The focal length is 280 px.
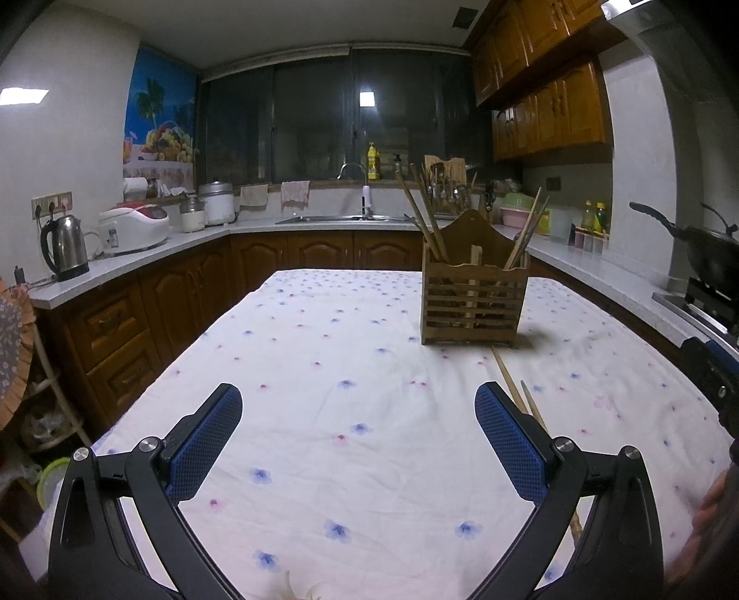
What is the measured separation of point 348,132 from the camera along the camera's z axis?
1851 mm

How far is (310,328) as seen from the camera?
43.1 cm

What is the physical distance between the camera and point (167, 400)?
25.1 centimetres

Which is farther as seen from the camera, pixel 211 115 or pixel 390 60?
pixel 211 115

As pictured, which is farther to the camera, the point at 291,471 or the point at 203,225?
the point at 203,225

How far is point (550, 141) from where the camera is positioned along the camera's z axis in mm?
978

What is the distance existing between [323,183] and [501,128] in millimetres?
1329

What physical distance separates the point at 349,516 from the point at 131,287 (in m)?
1.035

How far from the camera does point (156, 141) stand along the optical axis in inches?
55.82

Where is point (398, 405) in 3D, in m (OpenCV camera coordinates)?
(0.042, 0.103, 0.270)

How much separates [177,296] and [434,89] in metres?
2.201

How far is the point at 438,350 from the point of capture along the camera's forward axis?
367 millimetres

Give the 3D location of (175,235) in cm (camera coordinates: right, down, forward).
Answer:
(-100.5, -37.2, 132.5)

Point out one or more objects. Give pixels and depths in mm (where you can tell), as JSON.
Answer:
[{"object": "kettle", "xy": [65, 247]}, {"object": "slatted wooden utensil holder", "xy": [474, 300], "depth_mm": 354}, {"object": "floral tablecloth", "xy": [324, 369], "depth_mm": 327}]

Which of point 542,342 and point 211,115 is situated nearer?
point 542,342

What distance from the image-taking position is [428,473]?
18.9cm

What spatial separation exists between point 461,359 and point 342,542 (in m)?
0.266

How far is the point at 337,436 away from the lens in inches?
9.07
